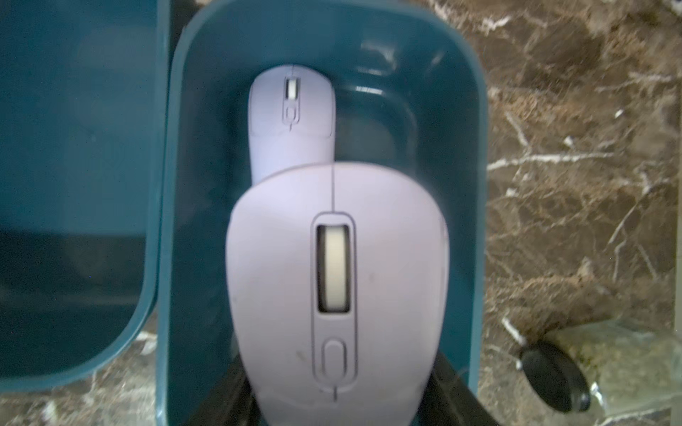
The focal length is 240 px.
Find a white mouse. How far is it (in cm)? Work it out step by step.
Position in the image: (292, 99)
Edges: (248, 125), (335, 122)
Span in pixels = sqrt((335 - 248)^2 + (125 - 122)^2) = 87 px
Actual span ≈ 5.4 cm
Distance from the camera = focal length * actual span / span in pixels = 240 * 5.4 / 87 = 14.9 cm
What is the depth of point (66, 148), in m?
0.165
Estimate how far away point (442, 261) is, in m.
0.060
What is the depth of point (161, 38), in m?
0.112
